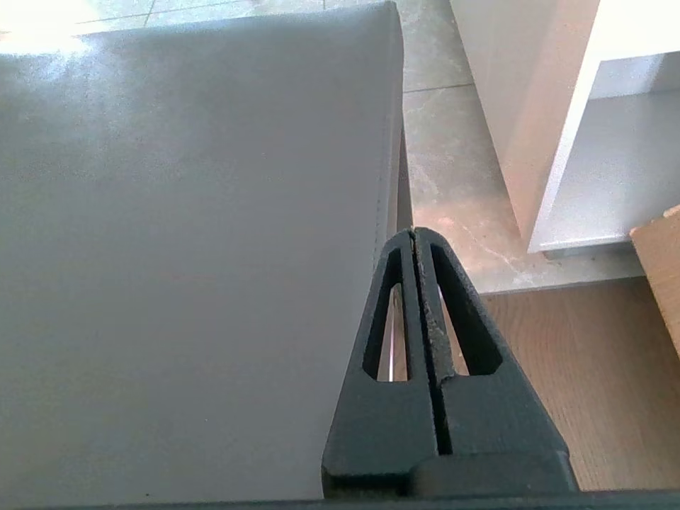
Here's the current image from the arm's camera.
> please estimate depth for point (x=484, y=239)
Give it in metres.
Somewhere near 0.848 m.
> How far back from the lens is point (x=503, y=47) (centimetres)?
Point (x=503, y=47) sits about 78.9 cm away.
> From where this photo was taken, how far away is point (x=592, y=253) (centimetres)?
About 78.9 cm.
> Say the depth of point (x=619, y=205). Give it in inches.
It's about 27.6 in away.
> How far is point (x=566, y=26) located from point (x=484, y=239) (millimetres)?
The distance is about 417 mm.
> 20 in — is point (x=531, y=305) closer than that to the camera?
no
